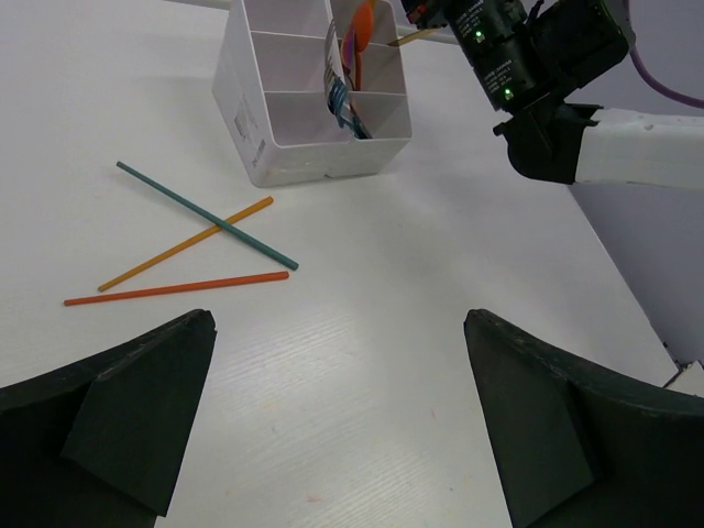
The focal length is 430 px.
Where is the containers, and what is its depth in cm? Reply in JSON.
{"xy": [264, 143], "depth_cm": 40.7}
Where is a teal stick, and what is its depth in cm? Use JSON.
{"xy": [209, 217], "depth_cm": 40.7}
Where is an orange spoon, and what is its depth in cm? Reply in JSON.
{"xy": [361, 28], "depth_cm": 40.9}
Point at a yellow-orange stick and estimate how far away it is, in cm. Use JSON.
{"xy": [165, 255], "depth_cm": 37.8}
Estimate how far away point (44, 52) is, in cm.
40.7
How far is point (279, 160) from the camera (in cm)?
41.8
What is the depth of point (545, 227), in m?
0.69
